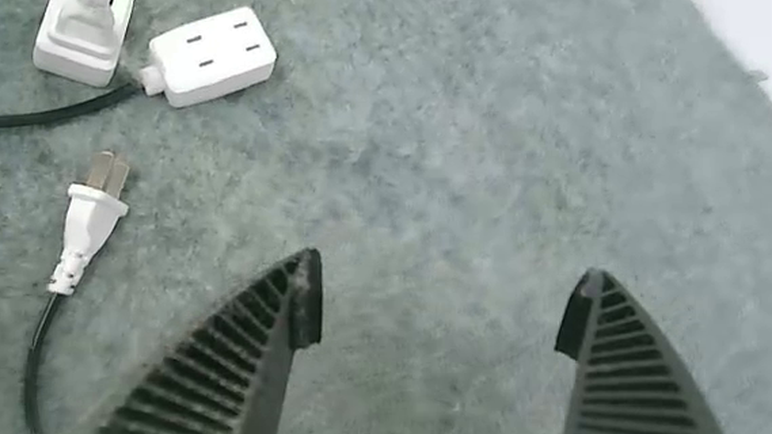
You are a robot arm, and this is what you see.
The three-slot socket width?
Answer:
Around 3.3 centimeters, I'd say.
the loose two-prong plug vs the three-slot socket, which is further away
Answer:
Farther: the three-slot socket
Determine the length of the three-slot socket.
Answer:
About 5.0 centimeters.
